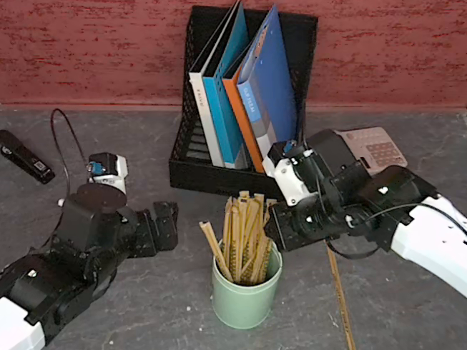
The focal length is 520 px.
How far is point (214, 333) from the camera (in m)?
0.895
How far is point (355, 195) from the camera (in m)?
0.551
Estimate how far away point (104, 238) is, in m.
0.583
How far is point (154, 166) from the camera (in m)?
1.131
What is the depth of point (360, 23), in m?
1.071
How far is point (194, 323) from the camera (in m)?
0.908
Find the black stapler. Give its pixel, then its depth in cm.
(10, 143), 111.2 cm
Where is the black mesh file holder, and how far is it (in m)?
(191, 161), 1.154 m
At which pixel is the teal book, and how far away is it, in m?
(237, 43), 0.925 m
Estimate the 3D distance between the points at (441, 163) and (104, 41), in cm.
78.2
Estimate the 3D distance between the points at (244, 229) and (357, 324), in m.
0.278
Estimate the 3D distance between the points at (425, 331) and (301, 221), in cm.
40.2
